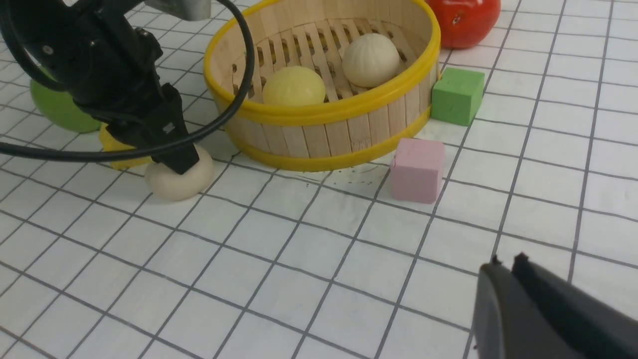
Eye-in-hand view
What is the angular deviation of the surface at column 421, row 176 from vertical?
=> around 5 deg
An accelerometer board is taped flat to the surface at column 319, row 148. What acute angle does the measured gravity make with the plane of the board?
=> around 1 deg
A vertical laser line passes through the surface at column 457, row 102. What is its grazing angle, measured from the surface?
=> around 3 deg
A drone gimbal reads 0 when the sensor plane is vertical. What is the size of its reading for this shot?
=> around 45 deg
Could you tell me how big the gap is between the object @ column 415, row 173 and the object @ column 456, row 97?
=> around 6 centimeters
